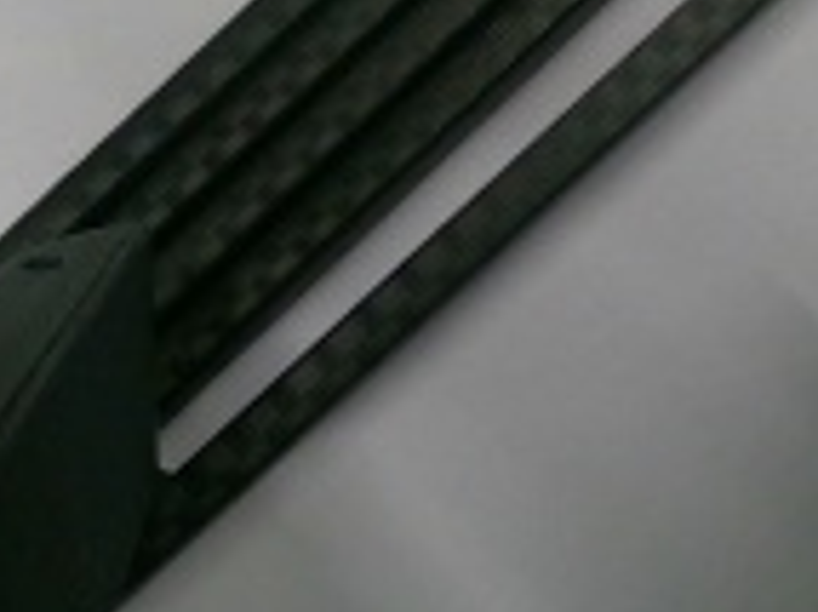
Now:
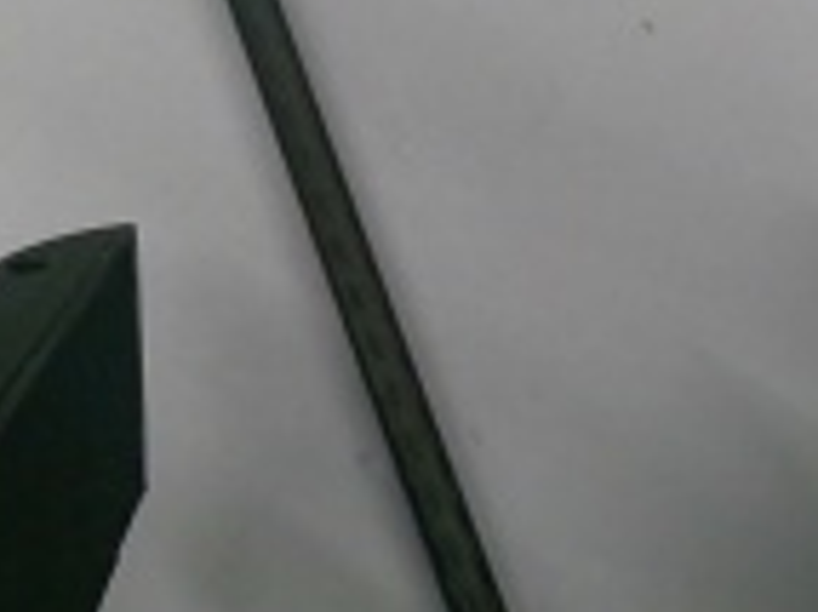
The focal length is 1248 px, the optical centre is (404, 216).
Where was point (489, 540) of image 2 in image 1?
moved
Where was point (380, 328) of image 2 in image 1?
moved
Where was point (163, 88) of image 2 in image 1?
out of view
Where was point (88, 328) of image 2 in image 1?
on the gripper
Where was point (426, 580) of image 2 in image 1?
moved
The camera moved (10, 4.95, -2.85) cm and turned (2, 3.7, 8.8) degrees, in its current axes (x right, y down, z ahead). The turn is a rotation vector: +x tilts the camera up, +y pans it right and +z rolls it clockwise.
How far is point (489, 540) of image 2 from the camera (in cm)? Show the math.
Same point in image 1: it moved, so can't triangulate
Estimated depth ≈ 11.5 cm
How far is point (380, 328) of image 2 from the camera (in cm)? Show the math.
Same point in image 1: it moved, so can't triangulate
Estimated depth ≈ 12.1 cm
